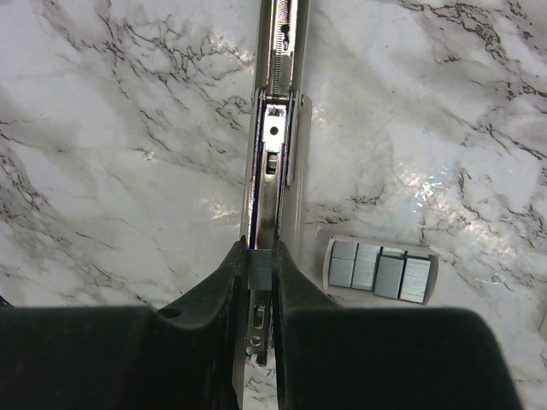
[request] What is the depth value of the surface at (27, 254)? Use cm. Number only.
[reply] 22.0
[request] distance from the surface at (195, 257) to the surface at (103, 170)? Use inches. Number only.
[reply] 3.0
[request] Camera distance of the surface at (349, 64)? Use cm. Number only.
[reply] 17.7
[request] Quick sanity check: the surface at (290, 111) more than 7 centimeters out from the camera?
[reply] yes
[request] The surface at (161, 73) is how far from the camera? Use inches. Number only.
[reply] 7.5
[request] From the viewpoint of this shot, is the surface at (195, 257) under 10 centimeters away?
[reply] no
